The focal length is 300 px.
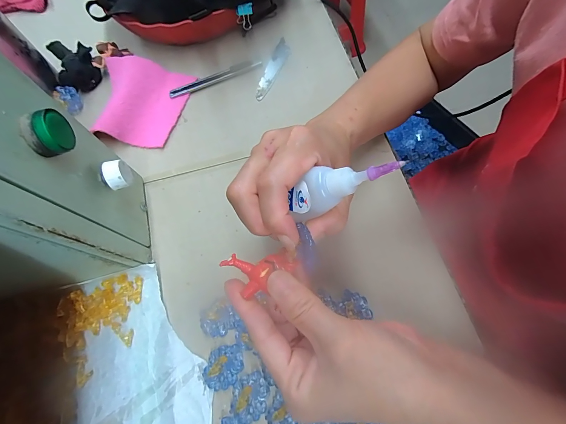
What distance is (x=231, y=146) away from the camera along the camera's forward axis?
0.353 meters

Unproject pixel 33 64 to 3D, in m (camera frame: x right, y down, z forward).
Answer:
(-0.303, -0.178, 0.360)

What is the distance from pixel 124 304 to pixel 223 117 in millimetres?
235

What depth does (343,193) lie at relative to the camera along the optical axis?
0.573 ft

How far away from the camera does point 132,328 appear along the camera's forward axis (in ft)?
0.882

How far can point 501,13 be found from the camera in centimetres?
23.9

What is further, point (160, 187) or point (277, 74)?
point (277, 74)

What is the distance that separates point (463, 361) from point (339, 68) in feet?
1.126

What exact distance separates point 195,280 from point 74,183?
0.442 feet

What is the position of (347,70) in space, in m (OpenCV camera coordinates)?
(0.082, -0.180, 0.379)

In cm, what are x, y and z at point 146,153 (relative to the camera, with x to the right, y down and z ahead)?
(-16.3, -7.0, 35.4)

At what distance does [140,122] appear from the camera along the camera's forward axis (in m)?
0.360

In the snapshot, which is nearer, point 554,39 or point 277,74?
point 554,39

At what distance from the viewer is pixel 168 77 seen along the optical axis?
0.381 meters

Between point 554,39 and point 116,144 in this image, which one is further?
point 116,144

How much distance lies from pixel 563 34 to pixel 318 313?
23.2 cm

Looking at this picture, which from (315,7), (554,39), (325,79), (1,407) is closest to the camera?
(554,39)

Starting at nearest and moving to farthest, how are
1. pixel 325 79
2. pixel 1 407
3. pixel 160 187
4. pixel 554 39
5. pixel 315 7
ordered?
pixel 554 39, pixel 1 407, pixel 160 187, pixel 325 79, pixel 315 7

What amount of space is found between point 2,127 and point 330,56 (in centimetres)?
35.1

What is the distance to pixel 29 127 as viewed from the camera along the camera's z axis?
0.590 ft

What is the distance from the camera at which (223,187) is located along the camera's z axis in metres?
0.332

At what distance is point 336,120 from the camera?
0.253 meters

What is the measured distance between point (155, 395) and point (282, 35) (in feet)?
1.446
